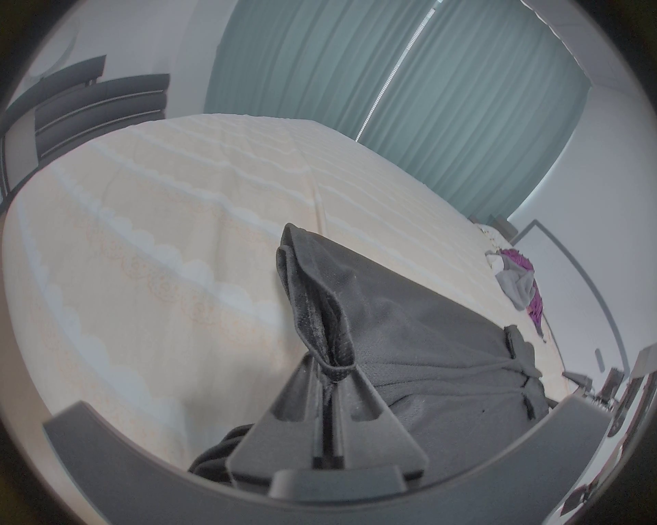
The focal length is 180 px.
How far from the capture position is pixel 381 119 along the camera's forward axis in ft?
3.674

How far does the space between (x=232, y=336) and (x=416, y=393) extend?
0.492 feet

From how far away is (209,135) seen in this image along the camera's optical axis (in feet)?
0.766

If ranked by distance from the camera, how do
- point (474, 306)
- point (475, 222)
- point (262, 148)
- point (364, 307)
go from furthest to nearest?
point (475, 222), point (262, 148), point (474, 306), point (364, 307)

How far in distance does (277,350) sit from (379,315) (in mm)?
91

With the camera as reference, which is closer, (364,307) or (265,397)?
(265,397)

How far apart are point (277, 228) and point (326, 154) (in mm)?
371

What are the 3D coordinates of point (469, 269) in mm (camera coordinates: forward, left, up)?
(352, -336, -16)

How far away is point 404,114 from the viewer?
1.051 metres

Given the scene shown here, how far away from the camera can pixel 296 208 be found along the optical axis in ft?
0.622

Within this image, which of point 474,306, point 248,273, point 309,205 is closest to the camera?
point 248,273

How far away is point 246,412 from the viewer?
0.065 meters

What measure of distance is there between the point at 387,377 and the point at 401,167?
5.361 feet

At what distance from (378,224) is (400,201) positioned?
0.220 meters

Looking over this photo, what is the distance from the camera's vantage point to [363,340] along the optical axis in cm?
12.8

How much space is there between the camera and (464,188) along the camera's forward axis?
50.77 inches

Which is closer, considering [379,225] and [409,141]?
[379,225]

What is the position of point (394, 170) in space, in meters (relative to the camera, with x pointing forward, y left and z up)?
(0.802, -0.333, 0.468)

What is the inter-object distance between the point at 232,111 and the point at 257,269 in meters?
2.044

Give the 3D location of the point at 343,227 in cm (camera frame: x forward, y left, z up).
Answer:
(20.8, -1.8, 4.3)

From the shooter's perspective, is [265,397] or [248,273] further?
[248,273]

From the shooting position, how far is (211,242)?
0.115 m

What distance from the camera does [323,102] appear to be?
1.112 m
